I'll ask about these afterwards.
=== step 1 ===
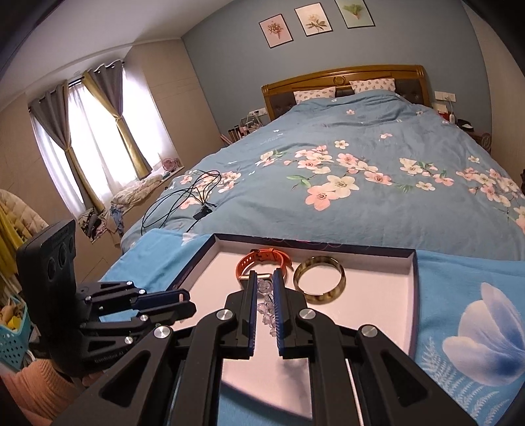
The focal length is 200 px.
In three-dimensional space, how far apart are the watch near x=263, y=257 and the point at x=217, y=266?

8.1 centimeters.

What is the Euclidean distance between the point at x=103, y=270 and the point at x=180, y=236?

186.8 centimeters.

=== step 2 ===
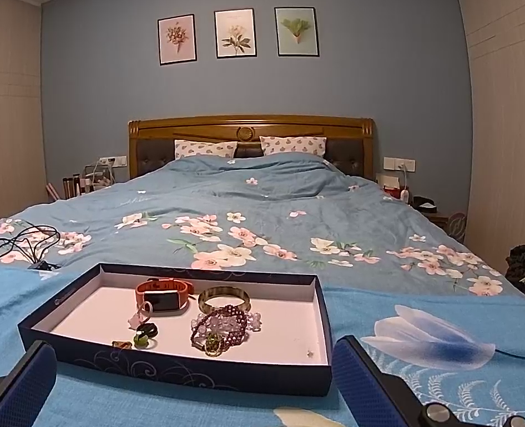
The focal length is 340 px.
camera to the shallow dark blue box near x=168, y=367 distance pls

24.8 centimeters.

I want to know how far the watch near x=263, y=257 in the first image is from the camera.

28.0 centimeters.

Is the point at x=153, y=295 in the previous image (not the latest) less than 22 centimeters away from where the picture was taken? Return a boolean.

True

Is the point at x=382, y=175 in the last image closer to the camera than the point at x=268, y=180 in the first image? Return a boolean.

False

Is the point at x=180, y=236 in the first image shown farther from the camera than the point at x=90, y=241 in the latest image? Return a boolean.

False

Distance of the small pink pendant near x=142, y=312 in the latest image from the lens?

36.5 centimeters.

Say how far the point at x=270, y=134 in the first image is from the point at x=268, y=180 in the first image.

82.9 centimeters.

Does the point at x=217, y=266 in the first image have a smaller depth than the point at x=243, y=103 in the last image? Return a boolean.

True

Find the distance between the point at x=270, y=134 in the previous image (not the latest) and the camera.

125.4 centimeters.

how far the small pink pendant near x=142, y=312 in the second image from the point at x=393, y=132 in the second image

236.4 centimeters.

